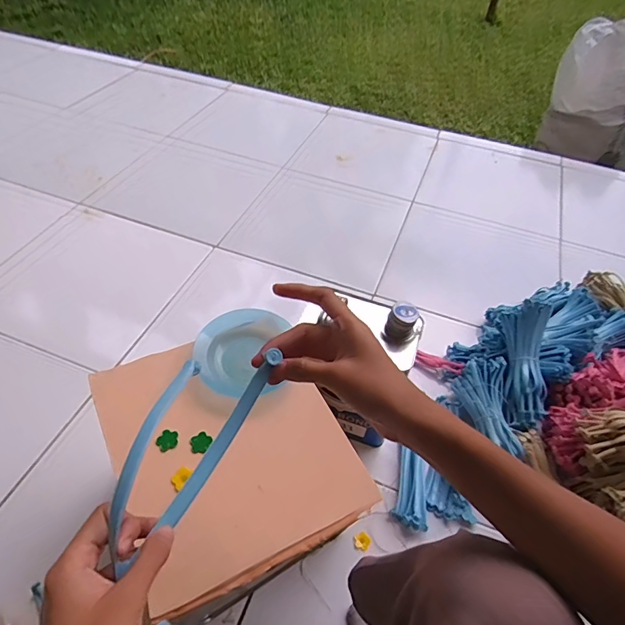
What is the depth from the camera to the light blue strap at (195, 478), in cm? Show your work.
Edges: (278, 350), (115, 579)
Physical span across the line of sight: about 19.4 cm
Span in the image = sqrt((278 - 115)^2 + (579 - 350)^2) = 281 px
Focal length: about 440 px
Distance = focal length * physical span / span in the image = 440 * 19.4 / 281 = 30.4 cm
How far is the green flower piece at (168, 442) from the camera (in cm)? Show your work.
Edges: (155, 440), (178, 440)
Physical span across the line of sight: about 2.5 cm
Span in the image = 178 - 155 = 23 px
Distance = focal length * physical span / span in the image = 440 * 2.5 / 23 = 47.8 cm
